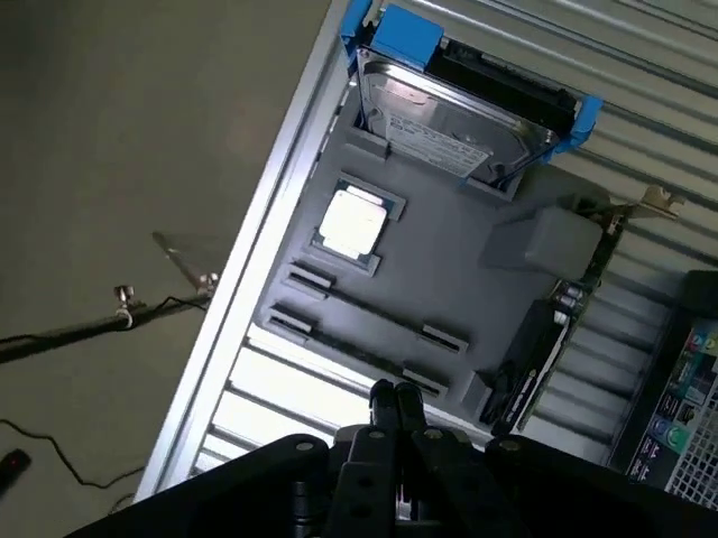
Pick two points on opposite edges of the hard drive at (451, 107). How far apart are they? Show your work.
Real span: about 9.9 cm
Edges: (358, 70), (552, 147)
Span in the image = sqrt((552 - 358)^2 + (147 - 70)^2) = 209 px
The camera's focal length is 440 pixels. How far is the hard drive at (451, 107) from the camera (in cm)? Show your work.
Distance from the camera = focal length * real span / span in the image = 440 * 9.9 / 209 = 20.8 cm
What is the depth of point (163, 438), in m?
0.360
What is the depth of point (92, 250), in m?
1.259
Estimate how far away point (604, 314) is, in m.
0.344
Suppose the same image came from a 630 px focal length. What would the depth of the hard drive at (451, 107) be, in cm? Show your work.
Distance from the camera = focal length * real span / span in the image = 630 * 9.9 / 209 = 29.8 cm
